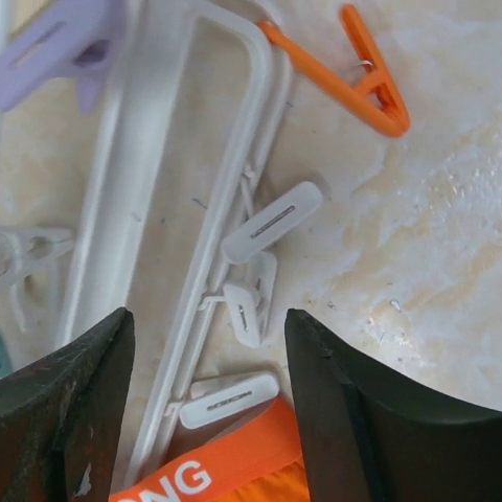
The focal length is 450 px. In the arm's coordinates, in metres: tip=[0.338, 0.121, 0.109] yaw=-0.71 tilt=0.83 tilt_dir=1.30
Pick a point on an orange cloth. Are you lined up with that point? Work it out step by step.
Orange cloth: pixel (247, 468)
Going straight down, the gripper lands at: (289, 271)
Error right in the picture ~ -0.016 m
Error up in the picture ~ -0.106 m
Picture right, in the arm's axes = (cos(yaw), sin(yaw)) = (cos(-0.71), sin(-0.71)) = (0.758, -0.652)
Picture up, in the arm's axes = (-sin(yaw), cos(yaw)) = (0.652, 0.758)
Move = error right * picture right + error up * picture up = -0.016 * (0.758, -0.652) + (-0.106) * (0.652, 0.758) = (-0.081, -0.070) m
Goal = tip + move = (0.338, 0.121) + (-0.081, -0.070) = (0.257, 0.051) m
Distance to move = sqrt((-0.081)**2 + (-0.070)**2) = 0.107 m
Lined up (within 0.02 m)? 0.107 >= 0.02, so no
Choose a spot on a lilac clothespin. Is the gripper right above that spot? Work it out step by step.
Lilac clothespin: pixel (68, 44)
Going straight down, the gripper lands at: (289, 271)
Error right in the picture ~ -0.026 m
Error up in the picture ~ 0.079 m
Picture right, in the arm's axes = (cos(yaw), sin(yaw)) = (cos(-0.71), sin(-0.71)) = (0.758, -0.652)
Picture up, in the arm's axes = (-sin(yaw), cos(yaw)) = (0.652, 0.758)
Move = error right * picture right + error up * picture up = -0.026 * (0.758, -0.652) + 0.079 * (0.652, 0.758) = (0.032, 0.077) m
Goal = tip + move = (0.338, 0.121) + (0.032, 0.077) = (0.370, 0.198) m
Distance to move = sqrt(0.032**2 + 0.077**2) = 0.083 m
Lined up (within 0.02 m)? 0.083 >= 0.02, so no
